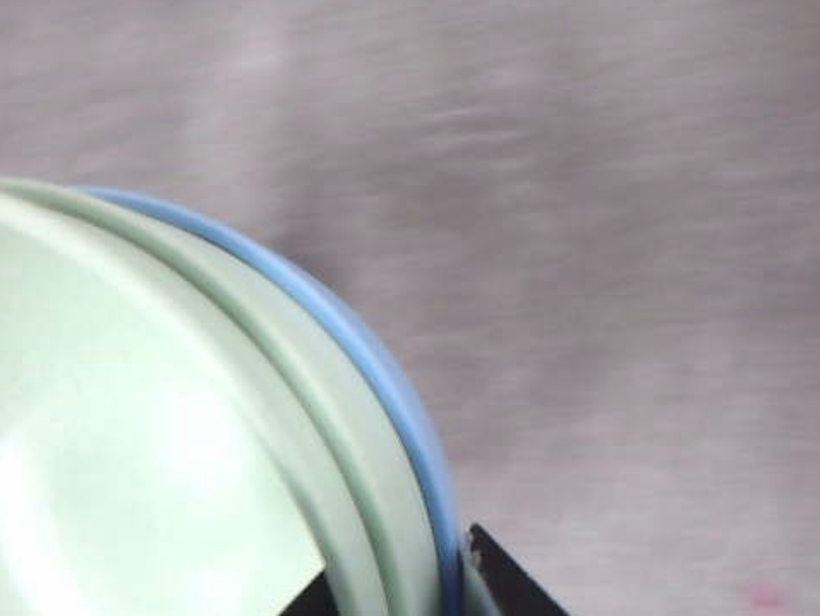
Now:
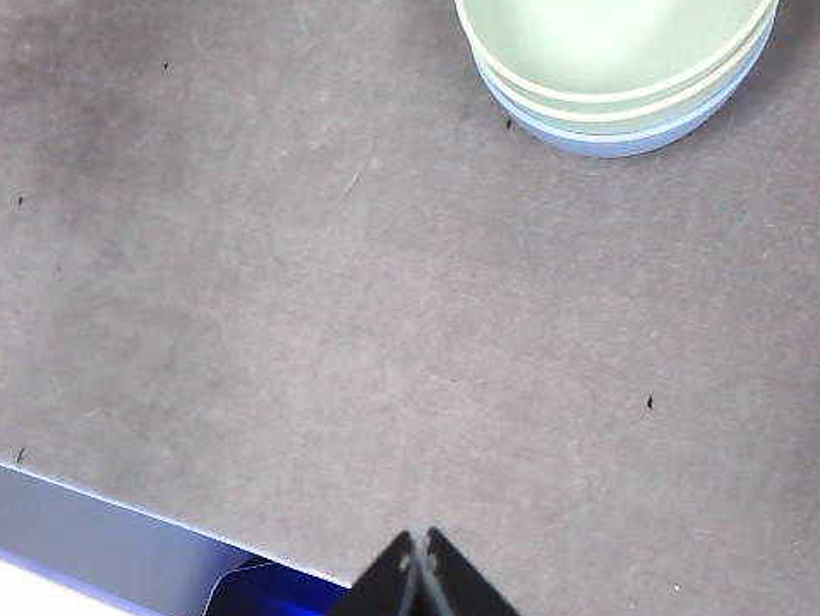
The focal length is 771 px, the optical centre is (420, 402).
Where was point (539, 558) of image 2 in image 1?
out of view
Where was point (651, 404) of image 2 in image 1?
out of view
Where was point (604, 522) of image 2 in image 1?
out of view
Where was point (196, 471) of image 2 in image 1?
out of view
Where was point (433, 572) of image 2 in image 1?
on the gripper
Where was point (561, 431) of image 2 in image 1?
out of view
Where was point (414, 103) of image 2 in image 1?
hidden
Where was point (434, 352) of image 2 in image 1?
out of view
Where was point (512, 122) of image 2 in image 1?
hidden
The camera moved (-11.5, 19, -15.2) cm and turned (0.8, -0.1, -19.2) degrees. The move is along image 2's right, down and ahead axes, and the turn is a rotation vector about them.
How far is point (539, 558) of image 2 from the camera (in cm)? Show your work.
Same point in image 1: out of view, so can't triangulate
Depth ≈ 37.1 cm
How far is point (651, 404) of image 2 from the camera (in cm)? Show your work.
Same point in image 1: out of view, so can't triangulate
Depth ≈ 37.1 cm
